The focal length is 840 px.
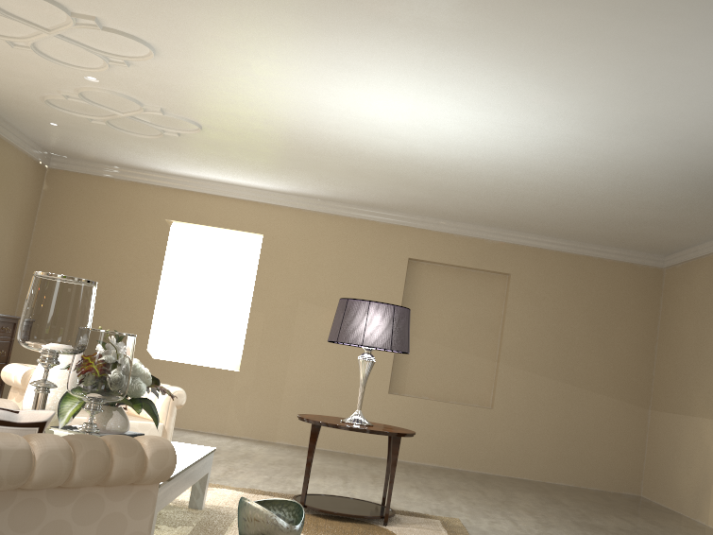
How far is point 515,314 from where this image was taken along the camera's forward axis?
26.8 feet

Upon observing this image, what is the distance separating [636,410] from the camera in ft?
26.5

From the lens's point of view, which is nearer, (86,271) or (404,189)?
(404,189)

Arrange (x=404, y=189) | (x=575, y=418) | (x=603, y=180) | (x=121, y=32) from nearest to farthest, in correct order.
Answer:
(x=121, y=32)
(x=603, y=180)
(x=404, y=189)
(x=575, y=418)

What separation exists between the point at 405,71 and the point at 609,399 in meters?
4.93

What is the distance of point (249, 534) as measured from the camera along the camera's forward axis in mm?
2784

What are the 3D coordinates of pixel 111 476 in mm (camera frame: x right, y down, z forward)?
(-625, 535, 2193)

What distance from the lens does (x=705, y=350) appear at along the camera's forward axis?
7.01 meters

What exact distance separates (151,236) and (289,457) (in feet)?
8.64

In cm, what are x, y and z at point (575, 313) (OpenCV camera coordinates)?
(217, 45, 819)

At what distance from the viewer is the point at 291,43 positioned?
4225 millimetres

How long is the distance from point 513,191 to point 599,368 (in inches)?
98.4

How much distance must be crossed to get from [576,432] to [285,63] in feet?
16.7

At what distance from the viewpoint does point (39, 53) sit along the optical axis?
5053 millimetres

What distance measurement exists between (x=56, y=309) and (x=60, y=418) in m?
0.74

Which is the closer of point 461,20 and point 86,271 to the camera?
point 461,20

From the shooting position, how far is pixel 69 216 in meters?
8.23

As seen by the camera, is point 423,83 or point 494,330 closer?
point 423,83

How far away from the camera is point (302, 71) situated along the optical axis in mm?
4616

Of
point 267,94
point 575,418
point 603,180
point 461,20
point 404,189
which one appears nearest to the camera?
point 461,20

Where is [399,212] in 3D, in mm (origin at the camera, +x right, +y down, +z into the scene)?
(430, -546, 8229)

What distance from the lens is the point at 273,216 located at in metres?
8.26

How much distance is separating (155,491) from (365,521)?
236 centimetres
